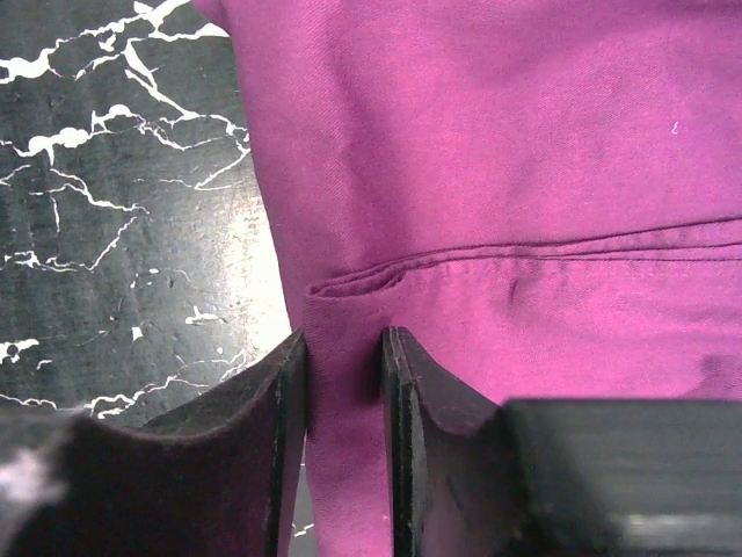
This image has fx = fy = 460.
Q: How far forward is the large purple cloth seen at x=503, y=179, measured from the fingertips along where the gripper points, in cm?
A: I'd say 5.7 cm.
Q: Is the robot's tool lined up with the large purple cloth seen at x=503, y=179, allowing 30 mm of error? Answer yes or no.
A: no
